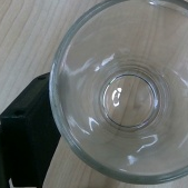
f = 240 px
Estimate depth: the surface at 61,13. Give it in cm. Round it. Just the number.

19

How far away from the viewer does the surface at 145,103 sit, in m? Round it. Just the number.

0.18

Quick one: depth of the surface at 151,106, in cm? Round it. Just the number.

18

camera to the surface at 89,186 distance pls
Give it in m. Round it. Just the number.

0.18

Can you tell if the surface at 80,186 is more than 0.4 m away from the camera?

no

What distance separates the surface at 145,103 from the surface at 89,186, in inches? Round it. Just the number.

3

